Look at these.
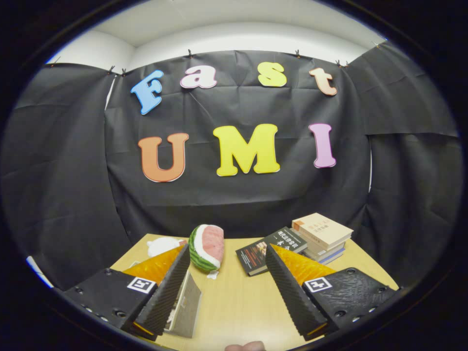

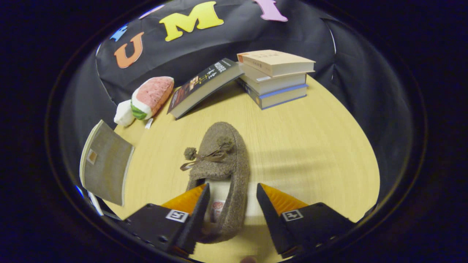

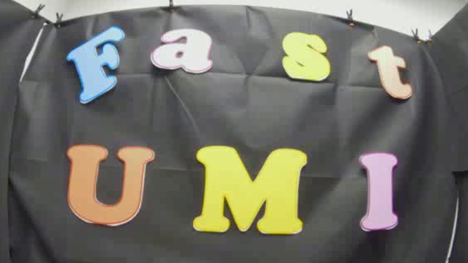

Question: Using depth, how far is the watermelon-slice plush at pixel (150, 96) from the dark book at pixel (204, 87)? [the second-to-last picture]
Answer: about 26.2 cm

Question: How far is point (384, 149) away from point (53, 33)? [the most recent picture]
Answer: about 158.8 cm

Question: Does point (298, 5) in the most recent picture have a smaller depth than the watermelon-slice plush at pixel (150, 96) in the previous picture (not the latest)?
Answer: no

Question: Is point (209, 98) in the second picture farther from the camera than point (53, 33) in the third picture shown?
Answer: no

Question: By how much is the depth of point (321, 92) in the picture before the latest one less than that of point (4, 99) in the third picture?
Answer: 48.4 cm

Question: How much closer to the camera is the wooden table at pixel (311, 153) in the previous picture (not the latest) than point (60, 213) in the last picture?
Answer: 56.3 cm

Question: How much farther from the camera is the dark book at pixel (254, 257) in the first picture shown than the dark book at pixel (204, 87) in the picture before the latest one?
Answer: 23.1 cm

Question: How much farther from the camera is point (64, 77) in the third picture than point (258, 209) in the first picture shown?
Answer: 14.0 cm

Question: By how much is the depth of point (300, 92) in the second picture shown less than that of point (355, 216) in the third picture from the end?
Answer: 54.8 cm

